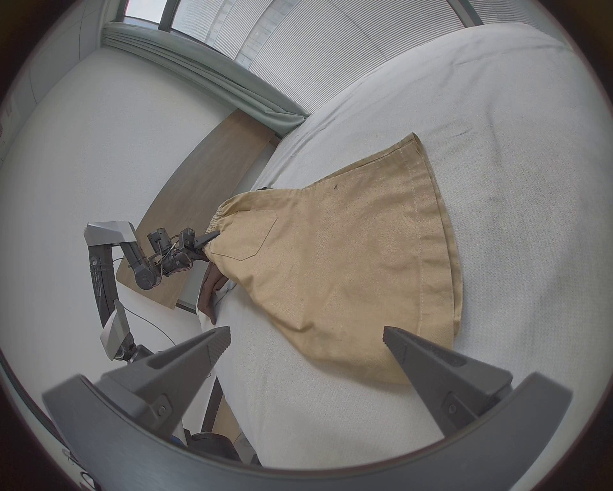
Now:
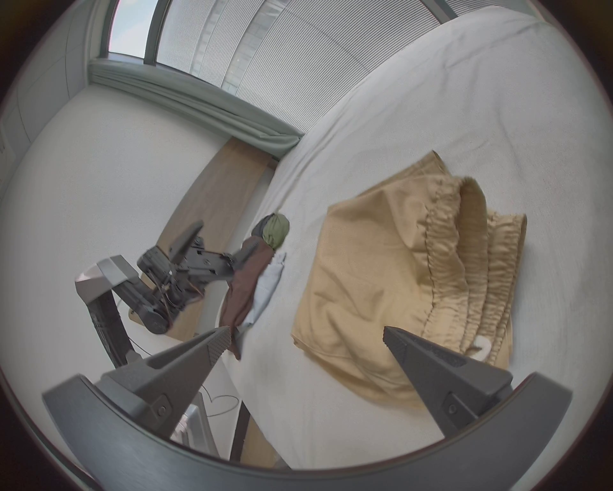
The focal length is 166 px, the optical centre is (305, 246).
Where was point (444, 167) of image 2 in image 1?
[421, 149]
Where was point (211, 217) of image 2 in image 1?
[207, 186]
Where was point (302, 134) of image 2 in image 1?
[308, 115]
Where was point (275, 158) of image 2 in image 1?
[277, 135]
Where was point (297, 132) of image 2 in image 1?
[303, 112]
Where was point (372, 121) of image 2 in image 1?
[371, 107]
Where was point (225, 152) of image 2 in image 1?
[229, 124]
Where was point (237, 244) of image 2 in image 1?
hidden
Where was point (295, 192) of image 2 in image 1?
[289, 168]
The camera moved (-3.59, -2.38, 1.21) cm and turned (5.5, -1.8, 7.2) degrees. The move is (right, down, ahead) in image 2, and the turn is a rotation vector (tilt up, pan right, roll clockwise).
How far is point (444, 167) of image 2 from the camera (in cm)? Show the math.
Same point in image 1: (421, 149)
Lens distortion: too large to triangulate
Depth ≈ 14.8 cm
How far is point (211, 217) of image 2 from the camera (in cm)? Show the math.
Same point in image 1: (207, 186)
Lens distortion: too large to triangulate
Depth ≈ 94.7 cm
